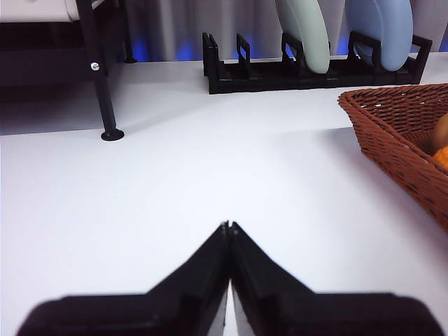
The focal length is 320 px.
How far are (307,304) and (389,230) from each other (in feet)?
0.869

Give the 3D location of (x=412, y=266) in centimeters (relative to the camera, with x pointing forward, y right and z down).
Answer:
(25.2, 14.4, 7.7)

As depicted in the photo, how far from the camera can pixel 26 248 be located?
0.262 metres

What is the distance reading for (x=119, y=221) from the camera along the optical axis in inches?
11.38

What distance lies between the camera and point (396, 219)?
296mm

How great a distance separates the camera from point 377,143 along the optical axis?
0.331 metres

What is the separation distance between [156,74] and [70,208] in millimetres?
409

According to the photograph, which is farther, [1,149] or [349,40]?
[349,40]

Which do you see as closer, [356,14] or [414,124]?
[414,124]

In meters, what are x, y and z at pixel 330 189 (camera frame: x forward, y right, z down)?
(0.333, 0.106, 0.022)

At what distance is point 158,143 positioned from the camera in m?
0.411

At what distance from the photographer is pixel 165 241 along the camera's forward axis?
27.0cm

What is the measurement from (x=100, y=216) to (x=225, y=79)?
1.142 feet

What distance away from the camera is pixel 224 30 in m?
0.721

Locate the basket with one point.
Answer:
(402, 134)

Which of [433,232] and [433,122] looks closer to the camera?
[433,232]

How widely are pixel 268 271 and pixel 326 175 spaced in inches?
11.15

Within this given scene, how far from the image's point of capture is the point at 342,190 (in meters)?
0.332
